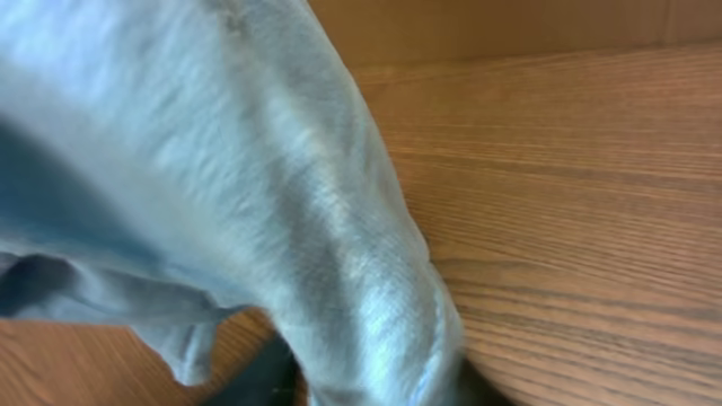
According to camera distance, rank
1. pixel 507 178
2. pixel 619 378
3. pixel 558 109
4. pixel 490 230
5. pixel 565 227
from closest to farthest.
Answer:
pixel 619 378, pixel 565 227, pixel 490 230, pixel 507 178, pixel 558 109

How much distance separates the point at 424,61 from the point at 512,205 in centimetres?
26.8

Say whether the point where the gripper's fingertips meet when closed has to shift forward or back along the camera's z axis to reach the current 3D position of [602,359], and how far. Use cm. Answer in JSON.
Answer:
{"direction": "forward", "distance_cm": 11.1}

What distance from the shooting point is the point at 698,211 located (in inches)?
9.22

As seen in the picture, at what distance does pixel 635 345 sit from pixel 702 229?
0.296 feet

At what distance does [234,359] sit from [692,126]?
15.89 inches

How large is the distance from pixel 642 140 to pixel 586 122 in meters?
0.046

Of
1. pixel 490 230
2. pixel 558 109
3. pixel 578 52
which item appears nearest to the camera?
pixel 490 230

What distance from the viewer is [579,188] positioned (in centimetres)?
27.8

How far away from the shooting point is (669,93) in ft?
0.983

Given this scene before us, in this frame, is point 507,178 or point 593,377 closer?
point 593,377

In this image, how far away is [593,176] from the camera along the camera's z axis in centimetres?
28.0

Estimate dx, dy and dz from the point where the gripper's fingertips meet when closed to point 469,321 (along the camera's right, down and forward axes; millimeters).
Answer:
(77, 47, 154)

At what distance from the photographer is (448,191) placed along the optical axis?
1.077 ft

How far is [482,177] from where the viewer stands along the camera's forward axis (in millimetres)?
323

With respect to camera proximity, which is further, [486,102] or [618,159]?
[486,102]

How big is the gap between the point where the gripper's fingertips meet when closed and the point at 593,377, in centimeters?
18.2

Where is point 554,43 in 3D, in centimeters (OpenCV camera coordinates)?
(20.7, -16.7, 38.2)

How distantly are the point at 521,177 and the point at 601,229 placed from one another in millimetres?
74

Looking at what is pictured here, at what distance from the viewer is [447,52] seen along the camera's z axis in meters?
0.453

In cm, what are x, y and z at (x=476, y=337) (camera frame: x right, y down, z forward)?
(7.9, 9.0, 24.1)

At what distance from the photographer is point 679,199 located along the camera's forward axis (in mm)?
244

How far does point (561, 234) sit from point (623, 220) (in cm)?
4.0

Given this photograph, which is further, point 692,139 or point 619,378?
point 692,139

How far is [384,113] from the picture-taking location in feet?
1.463

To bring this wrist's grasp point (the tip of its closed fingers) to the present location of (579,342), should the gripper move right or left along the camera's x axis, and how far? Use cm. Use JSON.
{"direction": "right", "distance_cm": 13.2}

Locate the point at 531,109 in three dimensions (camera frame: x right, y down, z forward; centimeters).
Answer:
(16.8, -8.8, 35.1)
